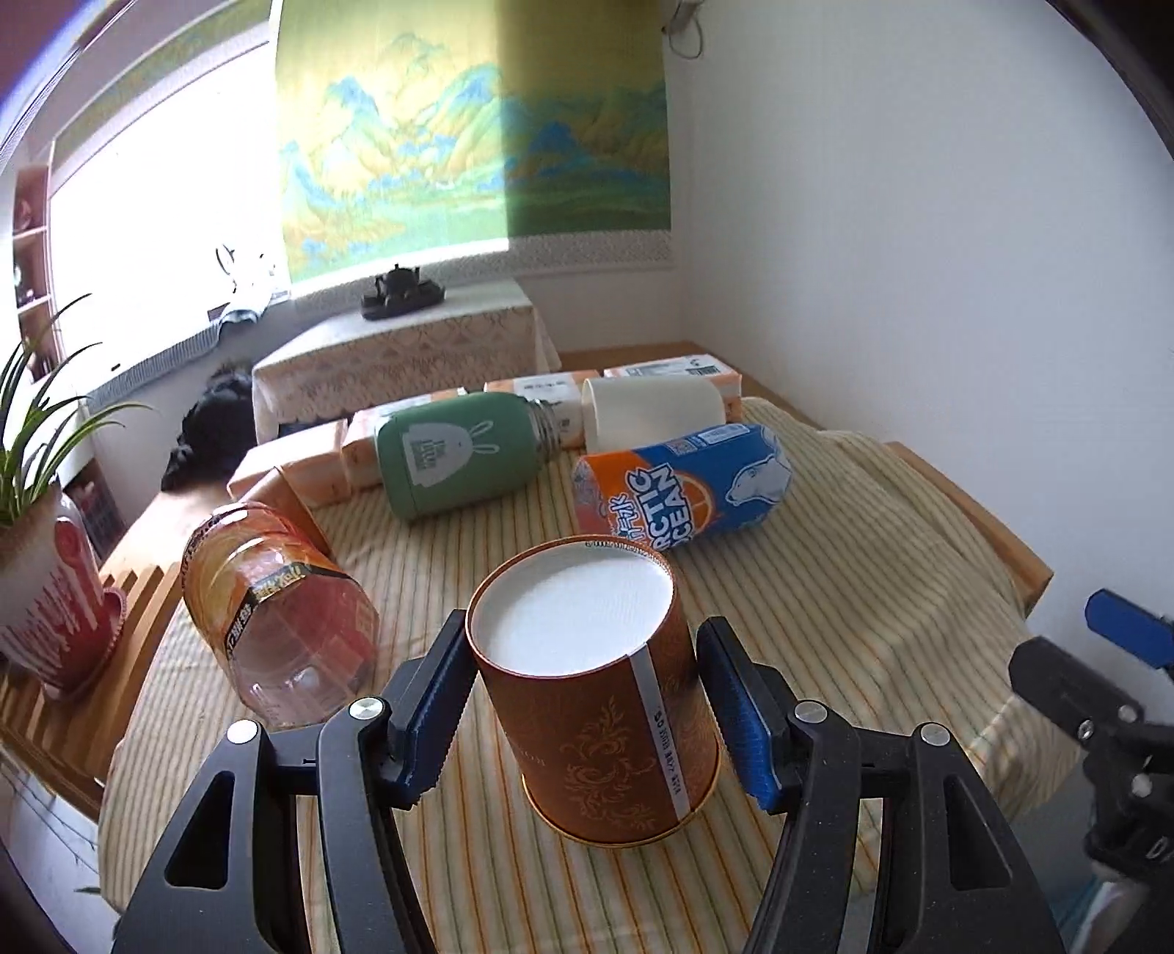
> Is the green flask wider than a width of 4 inches?
No
> Is the green flask down or up from the orange paper cup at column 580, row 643, going by the image?
up
> Imagine the robot picked up the orange paper cup and placed it at the green flask. Would it have moved the object closer to the camera or farther from the camera?
farther
